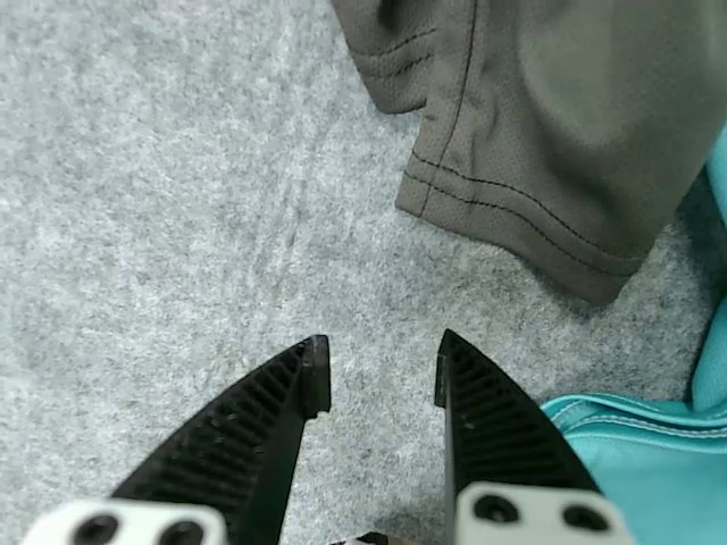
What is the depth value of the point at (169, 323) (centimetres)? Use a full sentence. By my estimate, the point at (169, 323) is 17.3 cm from the camera.
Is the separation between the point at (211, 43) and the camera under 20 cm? Yes
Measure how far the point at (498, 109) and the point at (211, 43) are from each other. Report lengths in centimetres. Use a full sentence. Measured in 3D, the distance from the point at (498, 109) to the point at (211, 43) is 8.5 cm.
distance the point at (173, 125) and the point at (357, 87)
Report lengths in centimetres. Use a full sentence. The distance from the point at (173, 125) to the point at (357, 87) is 5.8 cm.
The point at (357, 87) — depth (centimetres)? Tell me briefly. The scene depth at the point at (357, 87) is 15.3 cm.
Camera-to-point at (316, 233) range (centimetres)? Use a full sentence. By my estimate, the point at (316, 233) is 16.3 cm from the camera.
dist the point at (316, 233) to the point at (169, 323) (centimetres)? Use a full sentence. The straight-line distance between the point at (316, 233) and the point at (169, 323) is 5.9 cm.
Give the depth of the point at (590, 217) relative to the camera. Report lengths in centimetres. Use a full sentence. The distance between the lens and the point at (590, 217) is 14.7 cm.
